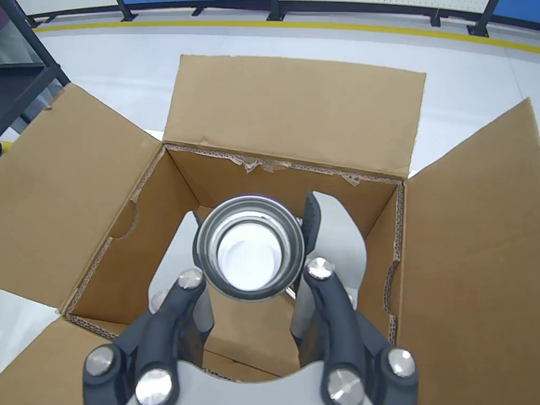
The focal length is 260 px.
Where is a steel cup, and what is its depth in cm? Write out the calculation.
Pixel: (242, 262)
Edges: (227, 200), (274, 296)
Apparent size = √((274 - 227)² + (296 - 200)²) = 107 px
Physical size ≈ 4.0 cm
Depth = focal length · physical size / apparent size = 260 · 4.0 / 107 = 9.7 cm
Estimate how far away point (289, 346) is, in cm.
33.9
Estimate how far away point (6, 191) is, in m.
0.23
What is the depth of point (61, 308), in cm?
22.9
